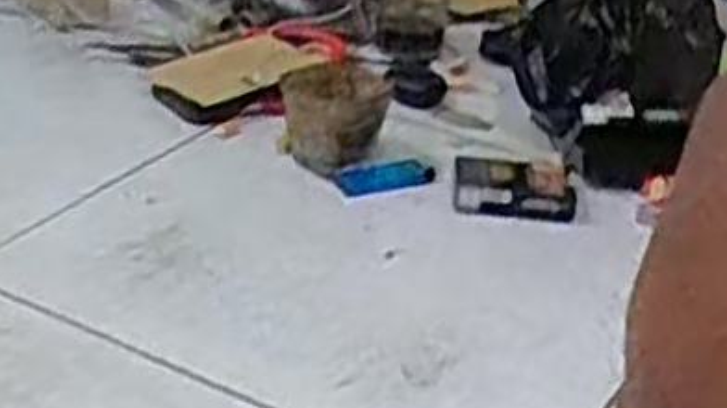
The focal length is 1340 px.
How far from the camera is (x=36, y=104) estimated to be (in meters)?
1.09

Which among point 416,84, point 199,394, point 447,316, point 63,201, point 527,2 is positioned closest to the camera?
point 199,394

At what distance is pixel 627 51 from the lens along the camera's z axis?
3.636ft

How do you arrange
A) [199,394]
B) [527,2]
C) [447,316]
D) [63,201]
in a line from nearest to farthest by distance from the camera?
[199,394] → [447,316] → [63,201] → [527,2]

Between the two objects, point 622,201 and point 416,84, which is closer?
point 622,201

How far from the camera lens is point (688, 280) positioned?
8.97 inches

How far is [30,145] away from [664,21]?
1.723 ft

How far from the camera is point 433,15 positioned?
131.0 cm

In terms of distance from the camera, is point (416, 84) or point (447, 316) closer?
point (447, 316)

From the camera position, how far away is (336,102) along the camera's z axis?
1042 mm

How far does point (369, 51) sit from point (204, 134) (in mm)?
217

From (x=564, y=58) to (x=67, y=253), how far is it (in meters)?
0.44

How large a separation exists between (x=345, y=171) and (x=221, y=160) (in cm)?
11.1

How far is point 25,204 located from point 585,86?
463 mm

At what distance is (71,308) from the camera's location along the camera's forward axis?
831 millimetres

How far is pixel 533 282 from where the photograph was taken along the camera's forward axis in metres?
0.91

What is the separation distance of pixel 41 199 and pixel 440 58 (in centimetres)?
45.4

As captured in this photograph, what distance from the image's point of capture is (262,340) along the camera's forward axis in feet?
2.70

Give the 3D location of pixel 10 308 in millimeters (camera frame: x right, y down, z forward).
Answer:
(-219, 65, 826)

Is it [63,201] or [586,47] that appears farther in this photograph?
[586,47]

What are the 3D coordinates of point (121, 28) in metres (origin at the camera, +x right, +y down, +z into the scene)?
(-0.232, -0.168, 1.264)

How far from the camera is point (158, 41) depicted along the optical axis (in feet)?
4.04

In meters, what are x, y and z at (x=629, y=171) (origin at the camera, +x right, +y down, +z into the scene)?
(0.206, -0.025, 1.041)
